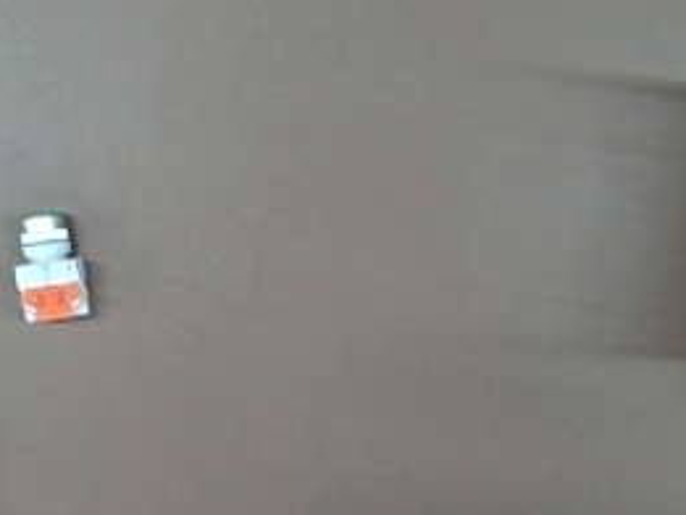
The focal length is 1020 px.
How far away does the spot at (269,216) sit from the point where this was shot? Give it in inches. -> ~25.1 in
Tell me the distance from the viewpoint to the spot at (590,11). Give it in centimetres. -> ~65.4 cm
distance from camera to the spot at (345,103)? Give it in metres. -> ~0.639 m
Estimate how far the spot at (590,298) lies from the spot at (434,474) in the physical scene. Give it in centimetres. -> ~15.0 cm
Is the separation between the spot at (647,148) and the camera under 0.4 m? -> no
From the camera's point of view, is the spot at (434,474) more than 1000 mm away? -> no
